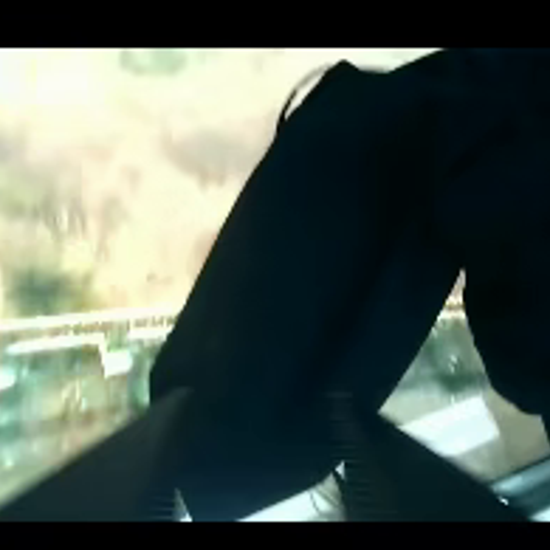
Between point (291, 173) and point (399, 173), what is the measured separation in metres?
0.059

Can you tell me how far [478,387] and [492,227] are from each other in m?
0.120

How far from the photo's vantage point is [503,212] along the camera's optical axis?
1.125ft

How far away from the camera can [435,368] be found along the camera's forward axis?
1.356 ft

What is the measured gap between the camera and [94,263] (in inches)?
14.55

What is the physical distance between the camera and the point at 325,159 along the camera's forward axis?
0.372 m

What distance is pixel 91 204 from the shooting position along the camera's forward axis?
1.217 feet

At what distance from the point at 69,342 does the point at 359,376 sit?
16.0 cm

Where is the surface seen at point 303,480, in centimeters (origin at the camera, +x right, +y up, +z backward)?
(1.6, -11.4, -37.3)

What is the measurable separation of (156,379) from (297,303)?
8.8 centimetres

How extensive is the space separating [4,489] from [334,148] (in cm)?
25.5

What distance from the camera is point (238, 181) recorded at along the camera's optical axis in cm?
39.1

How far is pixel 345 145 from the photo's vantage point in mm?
374

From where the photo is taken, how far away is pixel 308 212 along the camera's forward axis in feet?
1.214

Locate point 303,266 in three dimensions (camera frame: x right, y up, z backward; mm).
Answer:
(15, 5, -369)

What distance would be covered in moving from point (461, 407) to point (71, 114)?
0.285 m

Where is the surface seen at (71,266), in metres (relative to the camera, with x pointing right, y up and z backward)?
(-0.111, 0.005, -0.367)

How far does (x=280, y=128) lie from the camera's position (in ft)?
1.280
